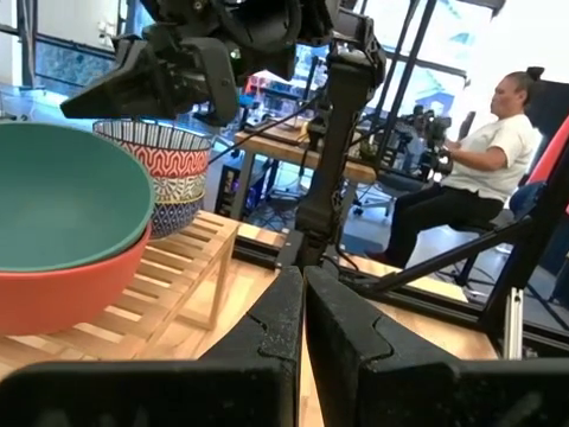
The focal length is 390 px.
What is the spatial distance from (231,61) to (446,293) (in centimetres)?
72.8

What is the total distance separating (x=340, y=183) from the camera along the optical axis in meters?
0.719

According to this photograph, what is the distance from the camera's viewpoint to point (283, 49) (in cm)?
34.8

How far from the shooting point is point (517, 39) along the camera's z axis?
403.4cm

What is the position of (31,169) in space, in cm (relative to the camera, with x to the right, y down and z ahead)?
(-19.2, -3.4, 28.1)

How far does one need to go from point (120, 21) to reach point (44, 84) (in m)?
1.206

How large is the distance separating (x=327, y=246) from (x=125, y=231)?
1.768 ft

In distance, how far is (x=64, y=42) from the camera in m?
4.308

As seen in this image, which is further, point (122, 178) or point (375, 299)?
point (375, 299)

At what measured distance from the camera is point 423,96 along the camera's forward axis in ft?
15.282

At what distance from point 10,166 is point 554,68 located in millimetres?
4711

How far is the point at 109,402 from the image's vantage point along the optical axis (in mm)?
35

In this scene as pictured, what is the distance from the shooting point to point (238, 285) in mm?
736

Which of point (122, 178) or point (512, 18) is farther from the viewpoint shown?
point (512, 18)

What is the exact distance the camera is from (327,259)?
0.788m

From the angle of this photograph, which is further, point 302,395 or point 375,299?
point 375,299

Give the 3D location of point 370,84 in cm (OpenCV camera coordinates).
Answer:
(13.5, -20.3, 61.4)

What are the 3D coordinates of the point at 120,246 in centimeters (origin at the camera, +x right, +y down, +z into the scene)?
(-10.4, 2.1, 23.8)

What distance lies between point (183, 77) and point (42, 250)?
0.542 ft

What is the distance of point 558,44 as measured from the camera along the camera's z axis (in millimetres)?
3775

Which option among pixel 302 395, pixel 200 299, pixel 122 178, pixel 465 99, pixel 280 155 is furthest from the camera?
pixel 465 99

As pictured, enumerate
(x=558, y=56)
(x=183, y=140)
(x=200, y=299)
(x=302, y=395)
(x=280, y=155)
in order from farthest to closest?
(x=558, y=56)
(x=280, y=155)
(x=200, y=299)
(x=302, y=395)
(x=183, y=140)

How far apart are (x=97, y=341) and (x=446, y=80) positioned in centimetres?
503.1
